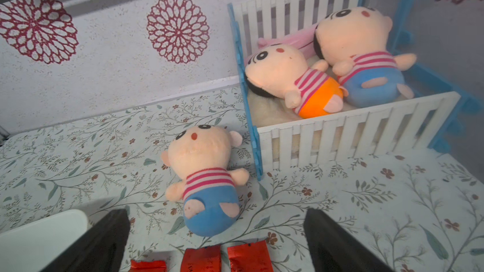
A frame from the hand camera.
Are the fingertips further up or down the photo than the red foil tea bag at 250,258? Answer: In the photo, the fingertips appear further up.
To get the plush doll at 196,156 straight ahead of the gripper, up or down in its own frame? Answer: To aim directly at the plush doll at 196,156, the end effector must shift, in its own frame, down.
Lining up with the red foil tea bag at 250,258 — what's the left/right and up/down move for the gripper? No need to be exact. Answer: The offset is 2 inches right and 7 inches down.
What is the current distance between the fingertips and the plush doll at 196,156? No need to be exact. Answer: Estimated at 8 inches.
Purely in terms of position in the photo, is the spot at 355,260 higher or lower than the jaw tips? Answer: The spot at 355,260 is lower in the photo.
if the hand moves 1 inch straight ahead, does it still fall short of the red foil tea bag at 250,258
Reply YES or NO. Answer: YES
